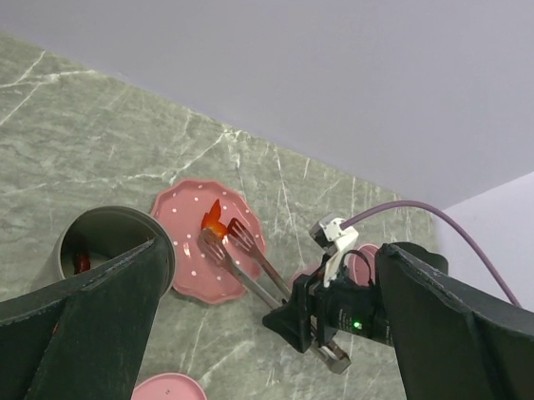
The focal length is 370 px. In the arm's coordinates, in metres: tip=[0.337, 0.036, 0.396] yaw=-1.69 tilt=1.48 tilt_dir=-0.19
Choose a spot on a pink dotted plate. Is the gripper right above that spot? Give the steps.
Pink dotted plate: at (181, 207)
Going straight down, the gripper lands at: (70, 368)
Error right in the picture ≈ 0.081 m
Error up in the picture ≈ 0.236 m
Picture right, in the arm's axes = (cos(yaw), sin(yaw)) = (cos(-1.69), sin(-1.69)) = (-0.119, -0.993)
Picture up, in the arm's axes = (-sin(yaw), cos(yaw)) = (0.993, -0.119)
Move = error right * picture right + error up * picture up = 0.081 * (-0.119, -0.993) + 0.236 * (0.993, -0.119) = (0.225, -0.109) m
Goal = tip + move = (0.337, 0.036) + (0.225, -0.109) = (0.562, -0.073) m
Distance to move = sqrt(0.225^2 + (-0.109)^2) = 0.250 m
Lined up (within 0.02 m)? 0.250 >= 0.02, so no
